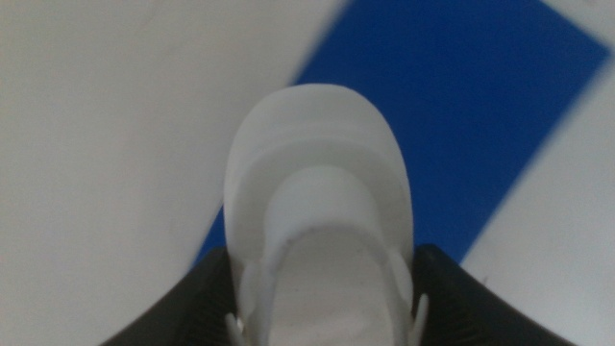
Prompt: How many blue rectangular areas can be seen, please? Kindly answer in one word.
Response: One

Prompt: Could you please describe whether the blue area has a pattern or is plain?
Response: The blue area is plain, with no visible pattern.

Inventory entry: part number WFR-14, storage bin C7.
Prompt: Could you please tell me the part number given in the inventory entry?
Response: The part number in the entry is WFR-14.

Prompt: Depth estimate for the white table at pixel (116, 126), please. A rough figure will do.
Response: The white table at pixel (116, 126) sits about 7 in away.

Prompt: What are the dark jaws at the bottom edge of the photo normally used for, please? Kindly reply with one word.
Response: Gripping

